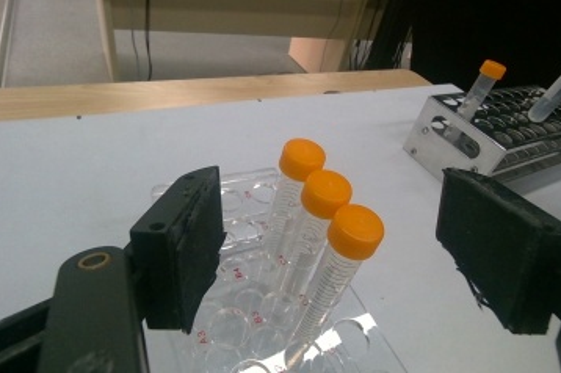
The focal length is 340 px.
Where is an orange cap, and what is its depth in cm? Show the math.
Pixel: (358, 226)
Edges: (343, 256), (367, 208)
Apparent span = sqrt((367 - 343)**2 + (256 - 208)**2) = 54 px
Real span ~ 2.2 cm
Distance = focal length * real span / apparent span = 340 * 2.2 / 54 = 13.9 cm
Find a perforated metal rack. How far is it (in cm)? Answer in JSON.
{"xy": [502, 146], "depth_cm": 31.9}
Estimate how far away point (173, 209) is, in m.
0.073
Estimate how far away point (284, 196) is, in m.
0.171
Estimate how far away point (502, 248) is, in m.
0.080
